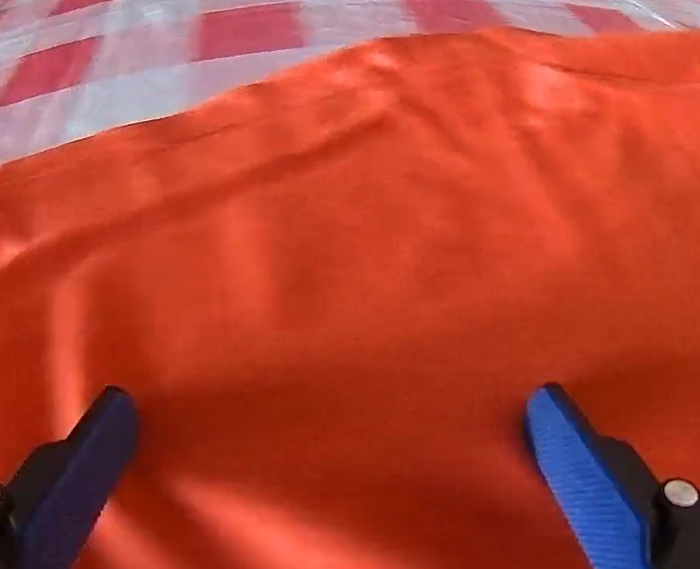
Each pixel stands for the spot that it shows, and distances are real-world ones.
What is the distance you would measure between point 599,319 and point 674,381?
0.031 metres

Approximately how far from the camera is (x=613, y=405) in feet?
0.384

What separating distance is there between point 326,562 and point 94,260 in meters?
0.109

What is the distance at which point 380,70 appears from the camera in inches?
7.01

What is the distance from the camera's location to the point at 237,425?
11.4 centimetres

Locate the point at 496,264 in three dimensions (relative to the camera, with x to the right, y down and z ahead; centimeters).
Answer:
(4.4, -0.6, 14.1)

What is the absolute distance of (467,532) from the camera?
0.101 m

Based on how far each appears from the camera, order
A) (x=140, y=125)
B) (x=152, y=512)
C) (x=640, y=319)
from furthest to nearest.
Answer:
(x=140, y=125) > (x=640, y=319) > (x=152, y=512)

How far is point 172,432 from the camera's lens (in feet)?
0.365

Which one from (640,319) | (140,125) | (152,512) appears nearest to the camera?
(152,512)

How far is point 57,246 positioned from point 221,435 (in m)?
0.084

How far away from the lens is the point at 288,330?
0.421 feet

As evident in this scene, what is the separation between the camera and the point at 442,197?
6.07 inches

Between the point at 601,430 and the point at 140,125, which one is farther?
the point at 140,125

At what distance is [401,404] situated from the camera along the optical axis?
11.8 cm

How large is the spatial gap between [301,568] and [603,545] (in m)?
0.064

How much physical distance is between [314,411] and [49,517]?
0.220ft

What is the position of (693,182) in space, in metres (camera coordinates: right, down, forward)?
(0.141, -0.039, 0.161)

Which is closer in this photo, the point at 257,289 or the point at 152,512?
the point at 152,512

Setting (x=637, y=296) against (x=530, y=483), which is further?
(x=637, y=296)

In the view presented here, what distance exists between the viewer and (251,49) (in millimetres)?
212

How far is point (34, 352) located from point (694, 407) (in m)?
0.194

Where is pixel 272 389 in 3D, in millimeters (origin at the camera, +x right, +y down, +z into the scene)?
(-19, 26, 119)
